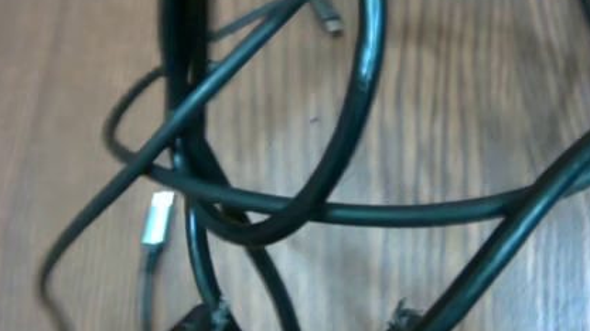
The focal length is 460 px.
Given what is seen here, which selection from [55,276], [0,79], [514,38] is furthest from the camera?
[0,79]

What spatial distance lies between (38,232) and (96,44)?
12.1cm

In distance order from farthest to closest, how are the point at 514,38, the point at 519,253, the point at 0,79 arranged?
the point at 0,79 > the point at 514,38 > the point at 519,253

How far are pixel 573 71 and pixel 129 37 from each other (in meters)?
0.249

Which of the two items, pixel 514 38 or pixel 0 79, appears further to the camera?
pixel 0 79

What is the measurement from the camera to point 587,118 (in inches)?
7.99

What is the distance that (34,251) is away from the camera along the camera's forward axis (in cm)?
26.7

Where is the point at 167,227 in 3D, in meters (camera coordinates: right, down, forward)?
(-0.068, 0.033, 0.247)

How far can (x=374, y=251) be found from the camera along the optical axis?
0.214 metres

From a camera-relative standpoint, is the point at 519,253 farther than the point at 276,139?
No

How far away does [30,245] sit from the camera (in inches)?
10.58

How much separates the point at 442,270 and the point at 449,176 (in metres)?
0.044

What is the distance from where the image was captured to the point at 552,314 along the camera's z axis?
0.612 ft

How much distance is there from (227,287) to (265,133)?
8.1 cm

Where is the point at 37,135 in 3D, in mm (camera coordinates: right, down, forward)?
(-159, -19, 289)

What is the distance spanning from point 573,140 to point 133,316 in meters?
0.230

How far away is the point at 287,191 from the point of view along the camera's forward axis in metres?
0.234

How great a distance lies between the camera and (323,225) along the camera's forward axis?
223mm

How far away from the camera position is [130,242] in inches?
9.88

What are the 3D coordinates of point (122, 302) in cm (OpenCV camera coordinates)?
(-9.0, 7.2, 24.3)

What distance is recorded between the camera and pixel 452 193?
0.211 m

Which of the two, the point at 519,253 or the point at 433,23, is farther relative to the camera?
the point at 433,23

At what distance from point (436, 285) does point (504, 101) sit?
93 millimetres
